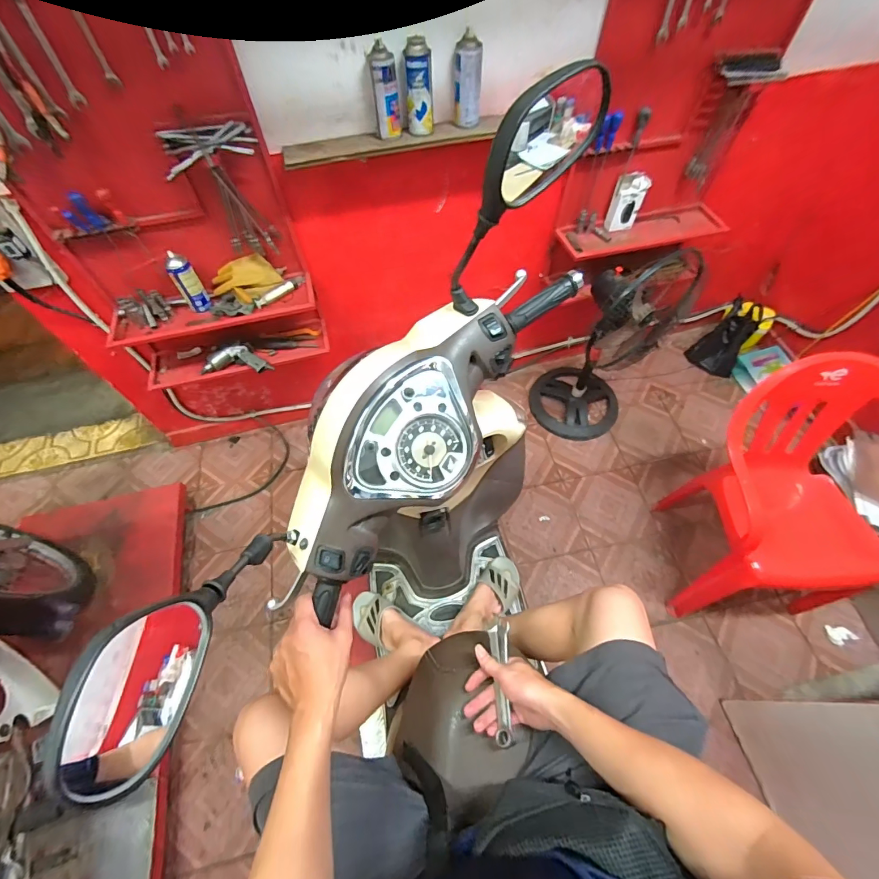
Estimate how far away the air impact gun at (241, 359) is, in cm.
136.0
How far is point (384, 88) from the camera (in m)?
0.996
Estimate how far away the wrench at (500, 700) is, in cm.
60.4
